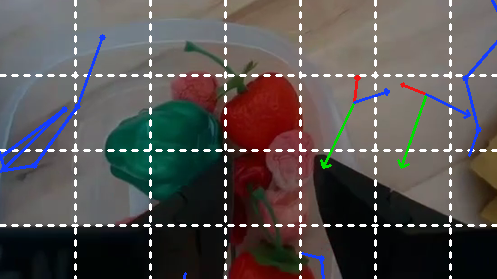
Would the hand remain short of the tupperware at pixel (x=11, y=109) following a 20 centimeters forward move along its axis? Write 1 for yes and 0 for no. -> 0
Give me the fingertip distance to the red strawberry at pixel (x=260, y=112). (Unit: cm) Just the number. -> 2.7
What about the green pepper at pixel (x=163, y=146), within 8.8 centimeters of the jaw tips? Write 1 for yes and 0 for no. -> 1
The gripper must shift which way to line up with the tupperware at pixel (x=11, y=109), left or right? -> left
